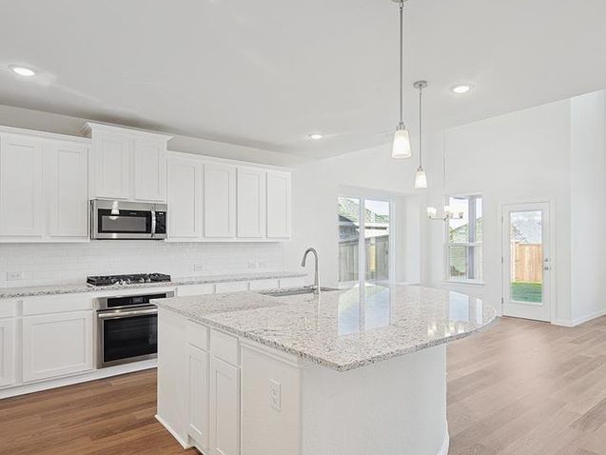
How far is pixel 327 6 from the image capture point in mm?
2375

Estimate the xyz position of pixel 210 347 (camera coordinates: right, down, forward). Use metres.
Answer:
(-0.53, 0.70, 2.41)

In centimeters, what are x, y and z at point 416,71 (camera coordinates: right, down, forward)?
(89, -121, 322)

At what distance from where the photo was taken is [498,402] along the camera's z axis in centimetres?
337

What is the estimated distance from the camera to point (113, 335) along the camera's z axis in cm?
410

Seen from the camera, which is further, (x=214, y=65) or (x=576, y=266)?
(x=576, y=266)

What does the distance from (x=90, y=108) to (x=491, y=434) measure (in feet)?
14.9

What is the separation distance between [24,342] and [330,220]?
4322mm

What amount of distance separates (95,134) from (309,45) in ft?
8.47

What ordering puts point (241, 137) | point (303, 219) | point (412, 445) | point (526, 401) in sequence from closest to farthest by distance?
point (412, 445)
point (526, 401)
point (241, 137)
point (303, 219)

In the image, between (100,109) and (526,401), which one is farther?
(100,109)

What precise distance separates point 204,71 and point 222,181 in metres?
2.00

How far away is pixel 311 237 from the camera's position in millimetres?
6483

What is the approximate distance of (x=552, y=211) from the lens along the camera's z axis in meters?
6.62

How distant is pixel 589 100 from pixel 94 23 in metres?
7.53

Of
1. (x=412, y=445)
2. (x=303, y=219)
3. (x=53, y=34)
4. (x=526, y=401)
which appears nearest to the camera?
(x=412, y=445)

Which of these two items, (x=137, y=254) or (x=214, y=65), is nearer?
(x=214, y=65)

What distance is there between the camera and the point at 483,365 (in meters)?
4.34

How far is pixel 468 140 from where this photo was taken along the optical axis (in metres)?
7.99

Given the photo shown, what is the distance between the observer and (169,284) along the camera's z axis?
175 inches

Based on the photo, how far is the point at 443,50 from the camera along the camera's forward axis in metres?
2.86

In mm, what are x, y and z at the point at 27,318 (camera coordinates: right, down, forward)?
(-2380, 790, 3695)

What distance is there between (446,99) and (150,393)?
12.4 ft
